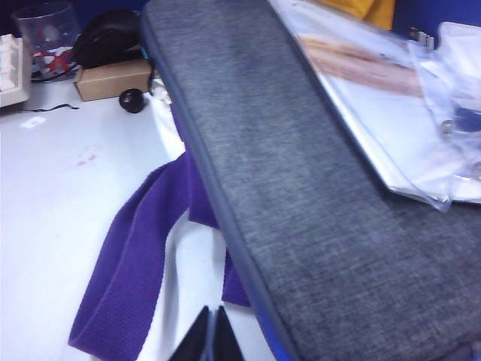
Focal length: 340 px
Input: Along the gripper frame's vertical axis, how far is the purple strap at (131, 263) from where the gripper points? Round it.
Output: The up/down offset of the purple strap at (131, 263) from the tool axis, in the gripper frame, is 6 cm down.
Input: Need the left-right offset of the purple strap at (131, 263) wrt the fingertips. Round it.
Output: That's 6 cm to the left.
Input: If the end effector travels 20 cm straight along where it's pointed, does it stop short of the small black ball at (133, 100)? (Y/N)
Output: Y
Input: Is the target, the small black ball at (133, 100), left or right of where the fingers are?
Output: The answer is left.
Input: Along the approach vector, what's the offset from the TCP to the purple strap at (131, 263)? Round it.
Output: About 8 cm.
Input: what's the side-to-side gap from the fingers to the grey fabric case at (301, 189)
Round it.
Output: Roughly 4 cm to the right.
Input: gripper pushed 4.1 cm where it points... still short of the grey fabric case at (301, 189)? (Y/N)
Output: Y
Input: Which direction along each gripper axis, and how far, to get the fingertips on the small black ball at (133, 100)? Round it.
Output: Go 13 cm to the left, 5 cm down and 34 cm forward.
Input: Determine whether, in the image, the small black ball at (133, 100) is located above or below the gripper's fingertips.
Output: In the image, the small black ball at (133, 100) is above the gripper's fingertips.
